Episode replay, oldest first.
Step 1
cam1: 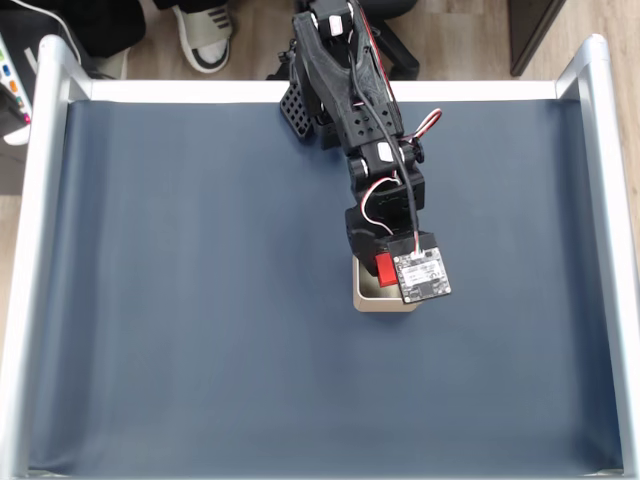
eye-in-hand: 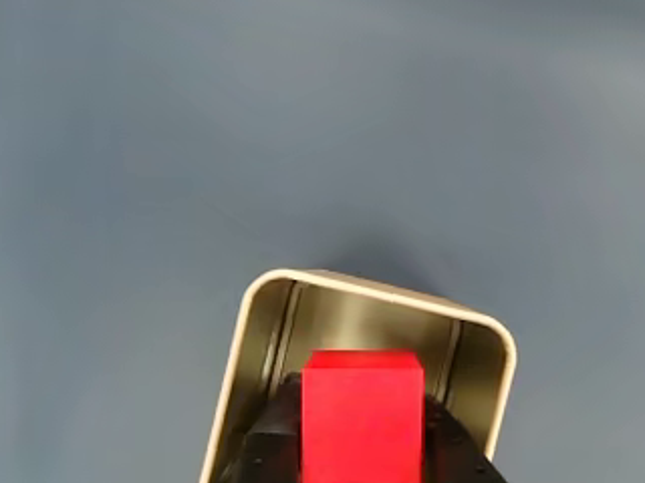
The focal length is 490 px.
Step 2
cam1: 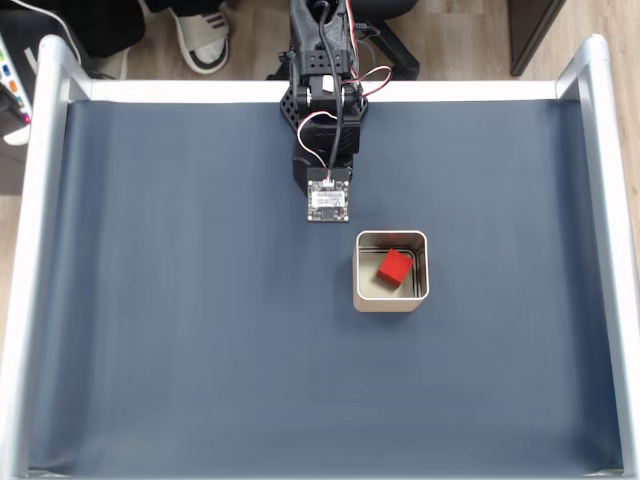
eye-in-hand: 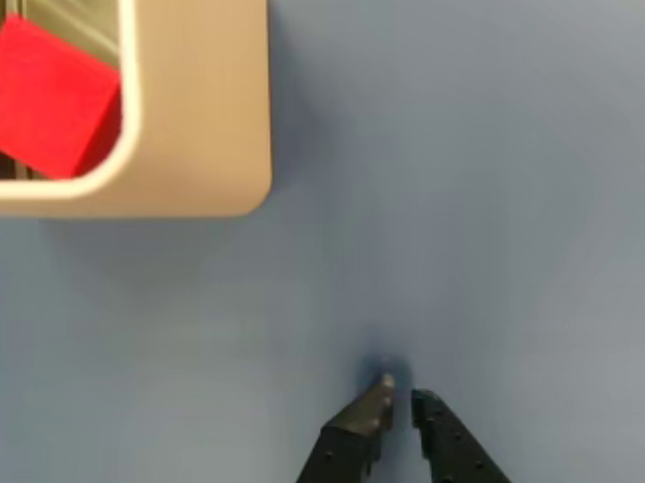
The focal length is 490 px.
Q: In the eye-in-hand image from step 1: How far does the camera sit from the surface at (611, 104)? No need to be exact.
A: 21 cm
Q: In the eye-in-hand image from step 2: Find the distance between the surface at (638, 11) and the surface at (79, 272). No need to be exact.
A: 20 cm
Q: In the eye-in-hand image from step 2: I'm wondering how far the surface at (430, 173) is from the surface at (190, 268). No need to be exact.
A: 8 cm
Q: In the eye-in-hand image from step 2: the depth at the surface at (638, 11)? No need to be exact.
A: 15 cm
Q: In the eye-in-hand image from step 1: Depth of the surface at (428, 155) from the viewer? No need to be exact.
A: 22 cm
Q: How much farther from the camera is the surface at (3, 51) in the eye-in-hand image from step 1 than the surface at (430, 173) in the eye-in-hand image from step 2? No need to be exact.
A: 7 cm
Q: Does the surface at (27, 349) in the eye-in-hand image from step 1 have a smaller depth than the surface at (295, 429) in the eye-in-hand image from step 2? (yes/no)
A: no
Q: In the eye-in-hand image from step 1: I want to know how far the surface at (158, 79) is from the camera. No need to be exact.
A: 23 cm
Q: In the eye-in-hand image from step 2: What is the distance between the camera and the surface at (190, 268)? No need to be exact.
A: 17 cm
